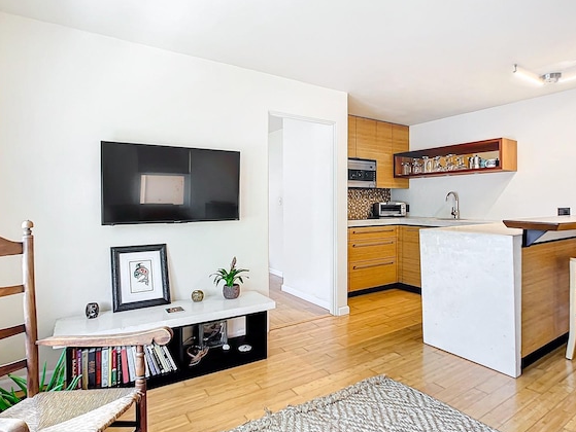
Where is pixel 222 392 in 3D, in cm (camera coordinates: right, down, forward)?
(-41, 112, 231)

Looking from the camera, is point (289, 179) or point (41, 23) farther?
point (289, 179)

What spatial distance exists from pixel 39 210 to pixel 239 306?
1.47 meters

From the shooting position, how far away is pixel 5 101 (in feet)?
7.44

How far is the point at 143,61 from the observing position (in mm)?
2665

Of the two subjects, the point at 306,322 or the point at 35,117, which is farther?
the point at 306,322

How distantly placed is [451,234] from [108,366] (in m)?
2.57

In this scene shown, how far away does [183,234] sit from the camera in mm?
2871

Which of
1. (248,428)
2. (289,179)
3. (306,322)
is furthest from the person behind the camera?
(289,179)

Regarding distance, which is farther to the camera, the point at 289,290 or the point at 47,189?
the point at 289,290

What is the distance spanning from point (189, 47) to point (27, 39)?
100cm

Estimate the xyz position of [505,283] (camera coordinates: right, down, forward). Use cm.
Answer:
(149, 46, 238)

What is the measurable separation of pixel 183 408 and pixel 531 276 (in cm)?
250

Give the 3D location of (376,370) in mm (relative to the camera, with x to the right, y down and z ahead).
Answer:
(632, 1098, 2530)

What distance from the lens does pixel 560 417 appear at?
1.93 m

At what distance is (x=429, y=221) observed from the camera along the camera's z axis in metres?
4.48

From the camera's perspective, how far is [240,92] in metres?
3.07

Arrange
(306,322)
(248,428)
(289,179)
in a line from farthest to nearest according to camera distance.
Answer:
1. (289,179)
2. (306,322)
3. (248,428)

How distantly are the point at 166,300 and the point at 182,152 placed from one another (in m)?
1.12

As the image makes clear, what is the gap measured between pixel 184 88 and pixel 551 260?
320cm

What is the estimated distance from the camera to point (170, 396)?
228cm

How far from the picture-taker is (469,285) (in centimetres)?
262

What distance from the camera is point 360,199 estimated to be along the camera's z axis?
513cm
